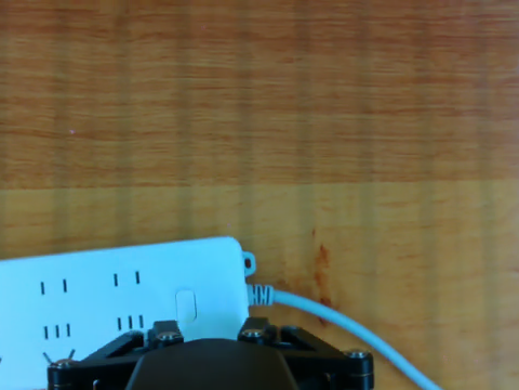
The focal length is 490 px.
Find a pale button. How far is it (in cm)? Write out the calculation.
Location: (184, 307)
Edge pixels: (185, 289), (185, 323)
Apparent span = 323 - 289 = 34 px
Actual span: about 2.0 cm
Distance from the camera = focal length * actual span / apparent span = 490 * 2.0 / 34 = 28.8 cm
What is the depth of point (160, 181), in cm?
32.0
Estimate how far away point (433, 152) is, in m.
0.326
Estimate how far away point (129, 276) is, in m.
0.287
